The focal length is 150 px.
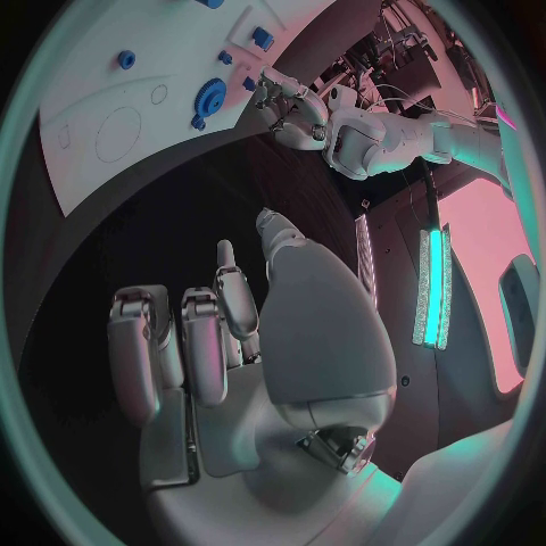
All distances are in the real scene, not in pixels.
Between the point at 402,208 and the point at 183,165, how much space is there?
271.2 cm

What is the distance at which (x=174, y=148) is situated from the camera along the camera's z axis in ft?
0.832

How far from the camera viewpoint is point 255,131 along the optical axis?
555mm

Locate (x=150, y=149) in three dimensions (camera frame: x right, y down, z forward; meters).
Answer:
(-0.190, -0.160, 0.174)

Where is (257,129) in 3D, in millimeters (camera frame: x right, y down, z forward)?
(-46, -493, 549)

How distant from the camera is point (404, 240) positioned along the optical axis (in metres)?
1.491

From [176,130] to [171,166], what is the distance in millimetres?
109

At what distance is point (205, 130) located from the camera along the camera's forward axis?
0.264m

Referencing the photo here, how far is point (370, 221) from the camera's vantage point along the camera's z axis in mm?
2285

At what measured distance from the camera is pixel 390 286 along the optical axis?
1405mm

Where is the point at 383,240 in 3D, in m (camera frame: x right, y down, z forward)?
(1.639, -0.371, 1.811)

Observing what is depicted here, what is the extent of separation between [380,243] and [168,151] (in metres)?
2.405

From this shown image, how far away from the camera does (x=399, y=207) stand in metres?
1.790

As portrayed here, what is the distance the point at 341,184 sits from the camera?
2.475 meters

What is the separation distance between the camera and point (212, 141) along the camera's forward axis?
365 mm
